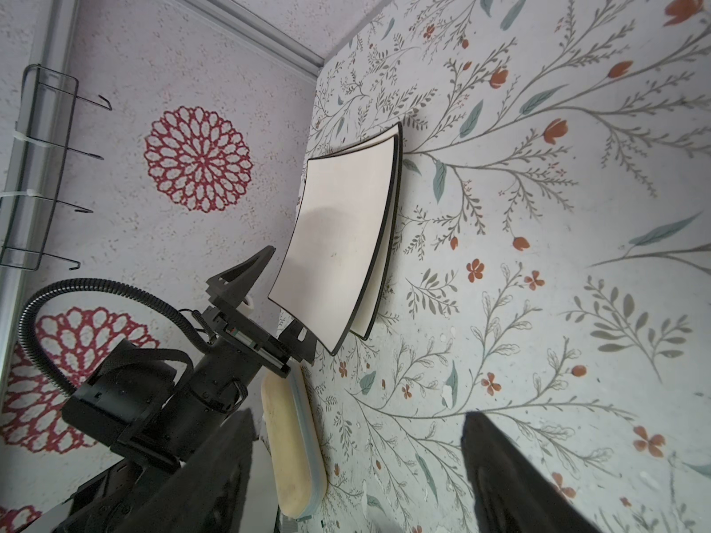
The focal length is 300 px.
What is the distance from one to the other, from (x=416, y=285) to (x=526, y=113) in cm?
15.9

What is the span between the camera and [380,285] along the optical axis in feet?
1.024

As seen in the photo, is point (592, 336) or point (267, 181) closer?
point (592, 336)

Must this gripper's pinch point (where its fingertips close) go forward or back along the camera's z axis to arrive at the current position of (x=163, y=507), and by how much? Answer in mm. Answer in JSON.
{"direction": "back", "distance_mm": 35}

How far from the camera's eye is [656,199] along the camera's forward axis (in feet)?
0.507

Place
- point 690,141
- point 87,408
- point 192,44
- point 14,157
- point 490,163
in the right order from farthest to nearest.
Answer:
point 192,44
point 14,157
point 87,408
point 490,163
point 690,141

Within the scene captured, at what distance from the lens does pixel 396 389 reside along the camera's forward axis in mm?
291

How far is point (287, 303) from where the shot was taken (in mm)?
431

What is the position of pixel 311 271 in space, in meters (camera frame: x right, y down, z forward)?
(-0.059, 0.006, 0.411)

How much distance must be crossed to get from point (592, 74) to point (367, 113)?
0.885 ft

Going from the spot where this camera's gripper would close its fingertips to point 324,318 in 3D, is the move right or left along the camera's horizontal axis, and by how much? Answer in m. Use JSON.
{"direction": "left", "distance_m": 0.037}

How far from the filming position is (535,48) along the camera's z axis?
0.218m

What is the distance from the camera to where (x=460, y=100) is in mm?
272

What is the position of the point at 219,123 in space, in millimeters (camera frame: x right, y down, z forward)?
(-247, -243, 540)

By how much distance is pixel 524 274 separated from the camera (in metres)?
0.206

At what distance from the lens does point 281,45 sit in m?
0.565

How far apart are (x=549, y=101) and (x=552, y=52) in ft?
0.114

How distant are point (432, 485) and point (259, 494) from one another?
307 mm

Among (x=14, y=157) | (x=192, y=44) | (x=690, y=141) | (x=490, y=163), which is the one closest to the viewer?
(x=690, y=141)

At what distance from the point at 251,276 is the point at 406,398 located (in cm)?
19.1

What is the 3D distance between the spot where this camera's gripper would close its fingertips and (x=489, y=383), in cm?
15.8

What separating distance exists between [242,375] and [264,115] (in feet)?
1.550

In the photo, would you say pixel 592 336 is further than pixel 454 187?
No

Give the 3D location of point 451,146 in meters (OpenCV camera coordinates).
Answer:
(0.089, -0.105, 0.273)

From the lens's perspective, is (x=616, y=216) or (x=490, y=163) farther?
(x=490, y=163)

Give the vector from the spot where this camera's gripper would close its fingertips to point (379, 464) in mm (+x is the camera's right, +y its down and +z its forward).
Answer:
(23, 134, 202)

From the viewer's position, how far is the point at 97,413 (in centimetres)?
26.2
